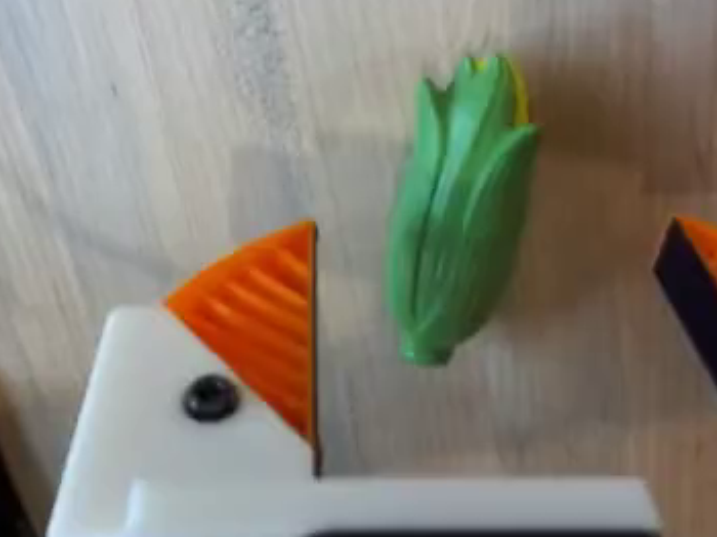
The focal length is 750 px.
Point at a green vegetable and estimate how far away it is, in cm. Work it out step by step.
Pixel: (459, 210)
Edges: (431, 364), (486, 57)
Apparent size = √((486 − 431)² + (364 − 57)²) = 312 px
True size ≈ 8.9 cm
Depth = focal length × true size / apparent size = 750 × 8.9 / 312 = 21.4 cm
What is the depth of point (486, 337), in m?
0.245
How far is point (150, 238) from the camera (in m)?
0.252
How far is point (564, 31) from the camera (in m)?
0.206
